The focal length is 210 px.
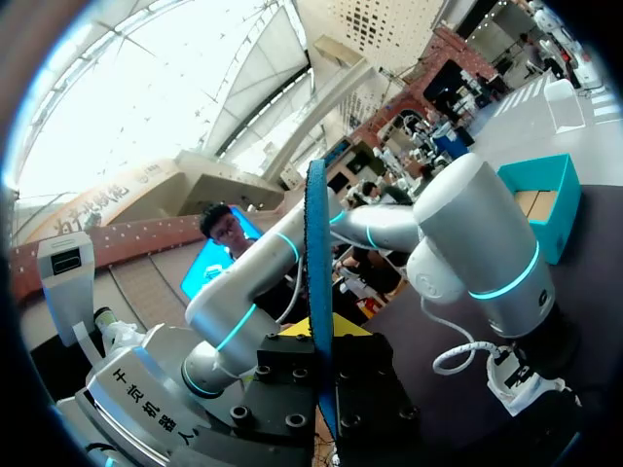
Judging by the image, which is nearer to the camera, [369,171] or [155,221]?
[155,221]

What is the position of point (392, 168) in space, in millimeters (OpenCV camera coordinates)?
(1708, -1804, 4855)

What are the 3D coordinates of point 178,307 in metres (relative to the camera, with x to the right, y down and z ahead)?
(-1.936, 0.904, 2.071)

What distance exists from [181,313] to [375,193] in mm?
3245

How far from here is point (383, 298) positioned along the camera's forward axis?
7.142 feet

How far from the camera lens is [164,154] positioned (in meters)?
3.84

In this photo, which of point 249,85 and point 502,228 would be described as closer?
point 502,228

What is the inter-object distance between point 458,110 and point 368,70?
123.23 inches

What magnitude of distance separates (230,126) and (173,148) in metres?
2.14

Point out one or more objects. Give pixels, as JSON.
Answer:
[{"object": "insole", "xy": [317, 271]}]

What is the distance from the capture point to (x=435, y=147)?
13.420 feet

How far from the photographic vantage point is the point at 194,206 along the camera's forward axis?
4.91 m

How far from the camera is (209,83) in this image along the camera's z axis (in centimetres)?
346.5

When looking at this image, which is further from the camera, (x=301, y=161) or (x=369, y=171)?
(x=301, y=161)

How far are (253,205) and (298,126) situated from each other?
3351mm

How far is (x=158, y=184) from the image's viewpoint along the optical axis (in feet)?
10.83

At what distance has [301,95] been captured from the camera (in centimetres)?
618.5

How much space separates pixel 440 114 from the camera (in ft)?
15.08
